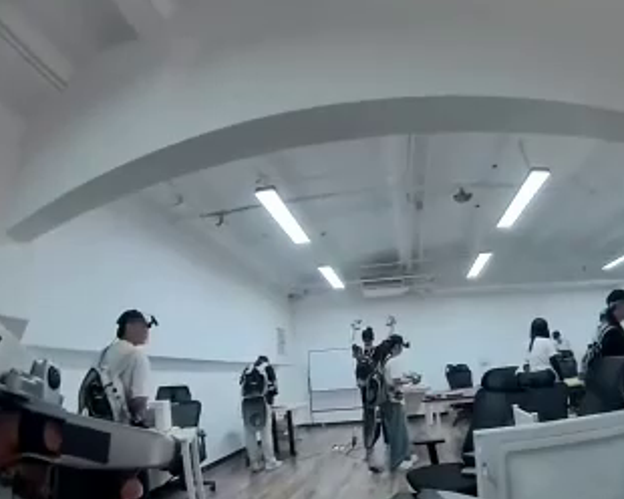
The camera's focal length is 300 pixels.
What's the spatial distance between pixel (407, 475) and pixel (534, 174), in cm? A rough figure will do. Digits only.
278

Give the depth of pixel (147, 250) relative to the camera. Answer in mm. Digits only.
3641

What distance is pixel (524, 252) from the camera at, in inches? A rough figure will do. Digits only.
184

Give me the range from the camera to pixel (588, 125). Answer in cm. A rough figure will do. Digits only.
103

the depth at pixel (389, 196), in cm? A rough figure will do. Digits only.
401

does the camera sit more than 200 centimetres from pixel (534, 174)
Yep

